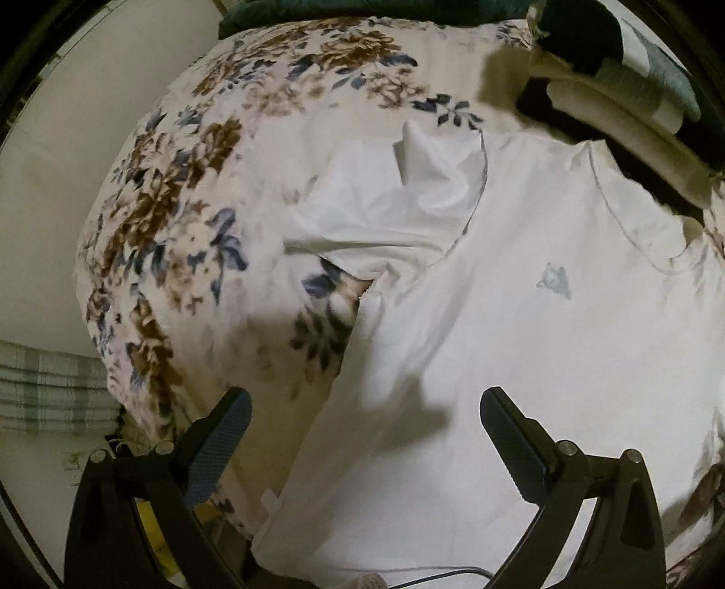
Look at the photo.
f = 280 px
So how much further back is the spot at pixel (413, 181) than the spot at pixel (477, 390), then?
44 millimeters, approximately.
So which is further, the spot at pixel (158, 219) or the spot at pixel (381, 374)?
It's the spot at pixel (158, 219).
Give the depth of the spot at pixel (255, 507) relative to the camera.
Around 201 millimeters.
How distant is the spot at pixel (477, 390) from the spot at pixel (381, 374)?
~70 millimeters
How far into the scene is the spot at pixel (490, 231), counting from the camera?
Close to 201 millimeters.
depth of the spot at pixel (507, 510)
Maybe 149 millimeters.
Can you measure the spot at pixel (255, 507) to the spot at pixel (158, 219)?
Just about 382 millimeters.
